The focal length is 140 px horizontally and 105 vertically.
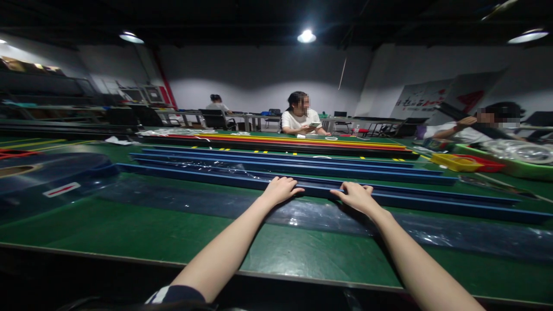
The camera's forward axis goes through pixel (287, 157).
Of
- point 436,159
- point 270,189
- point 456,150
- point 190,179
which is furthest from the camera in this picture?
point 456,150

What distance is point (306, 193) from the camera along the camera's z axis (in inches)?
16.17

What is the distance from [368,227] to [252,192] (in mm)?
313

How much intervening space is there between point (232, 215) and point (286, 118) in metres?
1.331

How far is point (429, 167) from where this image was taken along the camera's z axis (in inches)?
27.10

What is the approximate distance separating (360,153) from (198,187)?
0.821 meters

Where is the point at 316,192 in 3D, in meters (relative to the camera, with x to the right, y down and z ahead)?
(0.085, 0.138, 0.402)

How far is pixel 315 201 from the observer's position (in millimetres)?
394

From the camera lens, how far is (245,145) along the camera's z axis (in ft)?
2.820

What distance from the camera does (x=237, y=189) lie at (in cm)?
42.1

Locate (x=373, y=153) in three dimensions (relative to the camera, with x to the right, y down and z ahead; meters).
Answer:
(0.515, -0.027, 0.811)

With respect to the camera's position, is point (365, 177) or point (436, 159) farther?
point (436, 159)

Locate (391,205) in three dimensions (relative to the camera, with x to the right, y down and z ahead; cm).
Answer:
(28.5, 17.4, 37.5)

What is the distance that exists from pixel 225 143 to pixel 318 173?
2.133 ft

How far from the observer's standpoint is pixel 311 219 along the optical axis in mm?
323

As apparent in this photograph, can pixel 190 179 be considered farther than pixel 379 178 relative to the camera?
No

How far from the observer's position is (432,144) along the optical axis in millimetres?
972

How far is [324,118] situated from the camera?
3621 millimetres

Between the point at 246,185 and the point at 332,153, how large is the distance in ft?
1.846

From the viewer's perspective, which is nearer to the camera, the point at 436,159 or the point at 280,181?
the point at 280,181

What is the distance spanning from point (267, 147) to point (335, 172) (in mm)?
472

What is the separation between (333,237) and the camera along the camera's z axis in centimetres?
28.4

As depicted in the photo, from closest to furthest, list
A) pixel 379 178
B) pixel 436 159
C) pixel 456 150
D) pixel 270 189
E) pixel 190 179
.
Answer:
pixel 270 189, pixel 190 179, pixel 379 178, pixel 436 159, pixel 456 150
